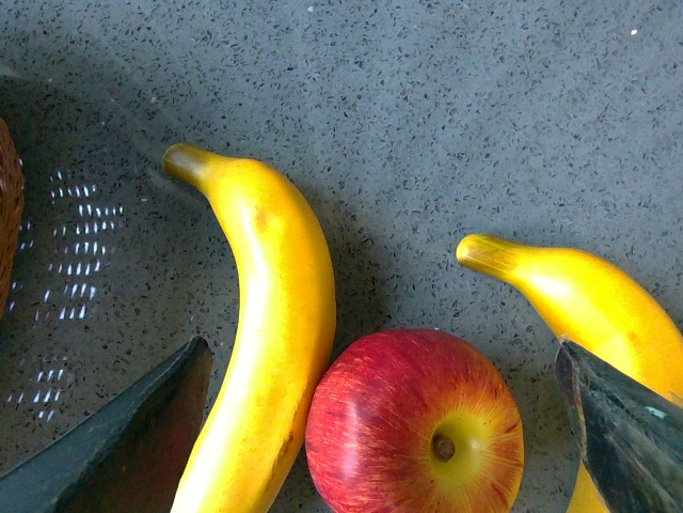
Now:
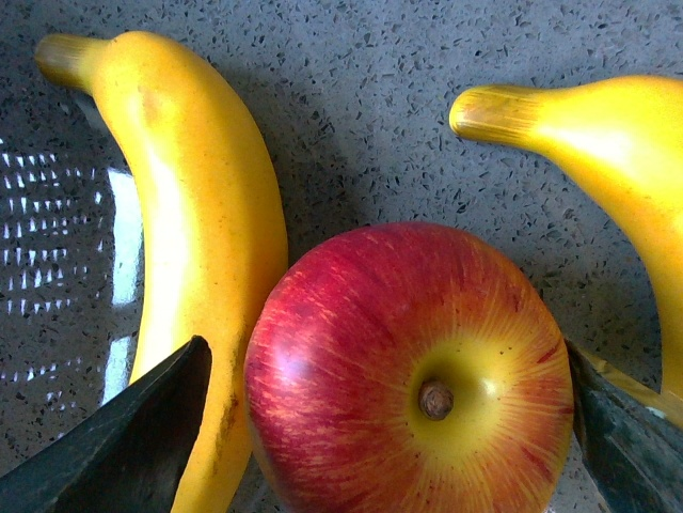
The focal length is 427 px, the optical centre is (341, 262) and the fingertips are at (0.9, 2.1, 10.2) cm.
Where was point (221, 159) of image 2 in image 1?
[307, 265]
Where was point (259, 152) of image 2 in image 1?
[328, 259]
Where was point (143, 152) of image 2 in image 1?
[250, 249]
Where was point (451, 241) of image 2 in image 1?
[462, 350]
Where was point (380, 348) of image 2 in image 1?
[419, 412]
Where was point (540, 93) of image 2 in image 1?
[519, 248]
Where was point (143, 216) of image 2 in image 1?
[239, 292]
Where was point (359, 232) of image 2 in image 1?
[403, 334]
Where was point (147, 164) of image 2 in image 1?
[252, 258]
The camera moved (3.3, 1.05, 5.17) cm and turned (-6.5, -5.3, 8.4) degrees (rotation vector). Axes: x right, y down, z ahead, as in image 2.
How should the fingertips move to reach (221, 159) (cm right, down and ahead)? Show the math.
In image 1: (307, 265)
Lens distortion: small
Corrected for the turn = (307, 265) rotated by (6.5, 5.3, -8.4) degrees = (344, 219)
Disparity in x = 344 − 221 = 123 px
Pixels from centre = 344 − 341 = 3 px
Depth = (focal length × move right − pixels from centre × move ahead) / disparity = (427 × 3.3 − 3 × 5.17) / 123 = (1409.1 − 15.51) / 123 = 1393.59 / 123 = 11.3 cm
Right of the camera = (x − centre x) × depth / focal length = (221 − 341) × 11.3 / 427 = -3.2 cm
Down from the camera = (y − centre y) × depth / focal length = (159 − 262) × 11.3 / 427 = -2.7 cm
Offset = (right, down, depth) − fingertips = (-3.2, -2.7, 11.3) − (0.9, 2.1, 10.2) = (-4.1, -4.8, 1.1) cm
Between the fingers? no
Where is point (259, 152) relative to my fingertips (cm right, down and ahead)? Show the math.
In image 1: (328, 259)
Lens distortion: small
Corrected for the turn = (328, 259) rotated by (6.5, 5.3, -8.4) degrees = (364, 209)
Disparity in x = 364 − 259 = 105 px
Pixels from centre = 364 − 341 = 23 px
Depth = (focal length × move right − pixels from centre × move ahead) / disparity = (427 × 3.3 − 23 × 5.17) / 105 = (1409.1 − 118.91) / 105 = 1290.19 / 105 = 12.3 cm
Right of the camera = (x − centre x) × depth / focal length = (259 − 341) × 12.3 / 427 = -2.4 cm
Down from the camera = (y − centre y) × depth / focal length = (152 − 262) × 12.3 / 427 = -3.2 cm
Offset = (right, down, depth) − fingertips = (-2.4, -3.2, 12.3) − (0.9, 2.1, 10.2) = (-3.3, -5.3, 2.1) cm
Between the fingers? no
